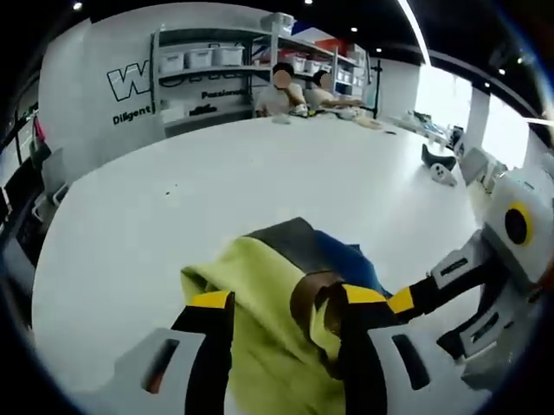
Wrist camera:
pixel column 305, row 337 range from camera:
11.3 centimeters.
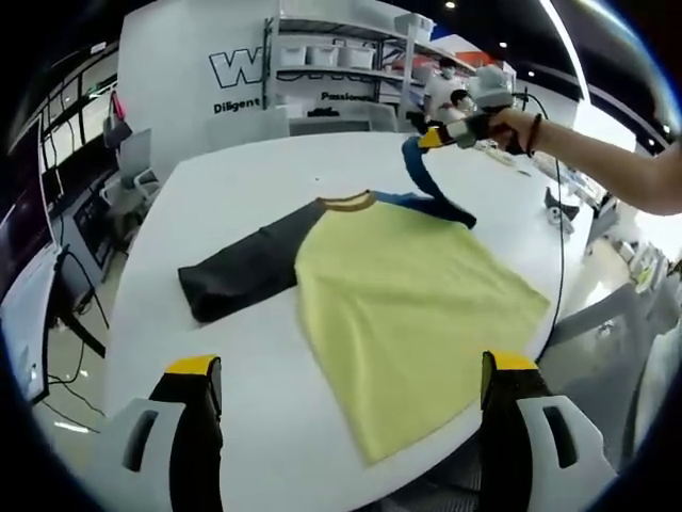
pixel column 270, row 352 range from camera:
21.7 centimeters.
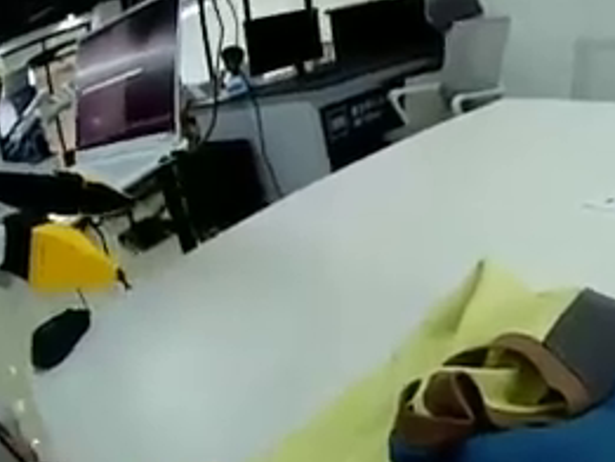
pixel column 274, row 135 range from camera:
254.8 centimeters.
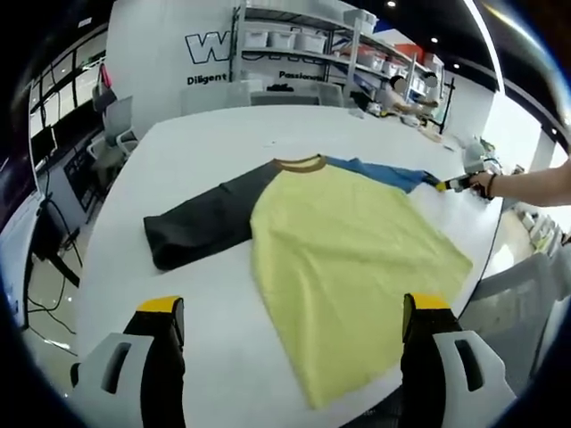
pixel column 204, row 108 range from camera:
93.3 centimeters.
